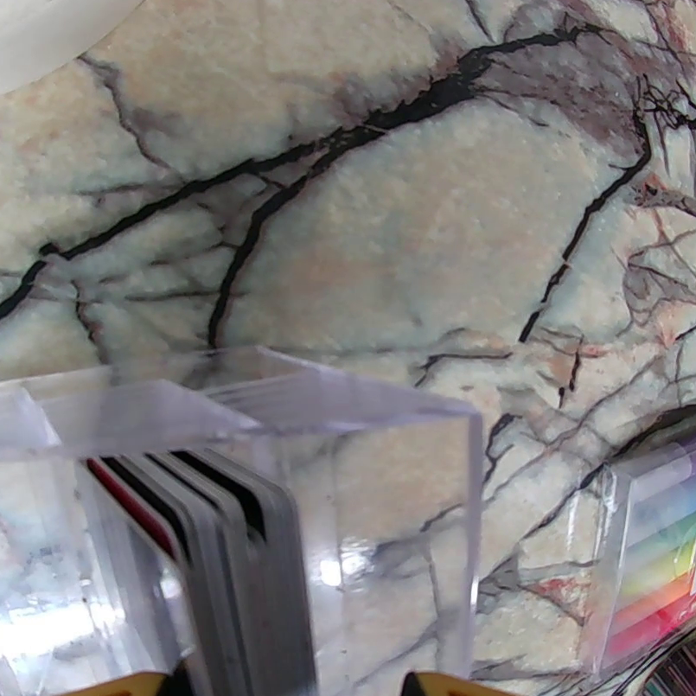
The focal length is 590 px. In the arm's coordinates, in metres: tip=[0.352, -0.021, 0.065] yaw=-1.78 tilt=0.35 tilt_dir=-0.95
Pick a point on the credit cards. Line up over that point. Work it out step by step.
Credit cards: pixel (236, 526)
Spot straight below the gripper: (308, 655)
Error right in the image: about -0.011 m
Error up in the image: about 0.028 m
Image right, in the arm's axes = (cos(yaw), sin(yaw)) = (cos(-1.78), sin(-1.78)) = (-0.208, -0.978)
Image up, in the arm's axes = (-sin(yaw), cos(yaw)) = (0.978, -0.208)
Move = error right * image right + error up * image up = -0.011 * (-0.208, -0.978) + 0.028 * (0.978, -0.208) = (0.030, 0.005) m
Goal = tip + move = (0.352, -0.021) + (0.030, 0.005) = (0.382, -0.016) m
Distance to move = sqrt(0.030^2 + 0.005^2) = 0.030 m
Lined up before moving (within 0.02 m)? 0.030 >= 0.02, so no
